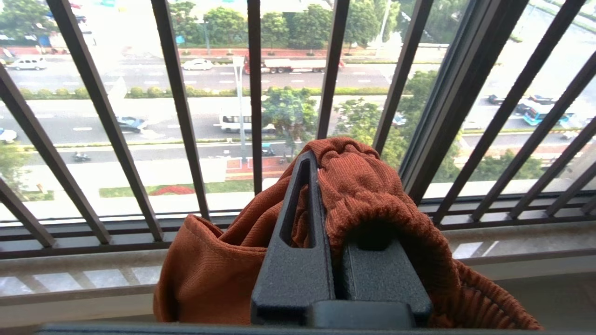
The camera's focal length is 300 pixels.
Report the depth value at point <582, 289>. Report lengths in centimeters.

109.8 cm

Order point <547, 206> and point <396, 162> by distance to the camera: which is closest?

Point <396, 162>

Please estimate how far point <547, 206> lies from point <396, 162>. Report lengths in centimeters.

59.5 cm

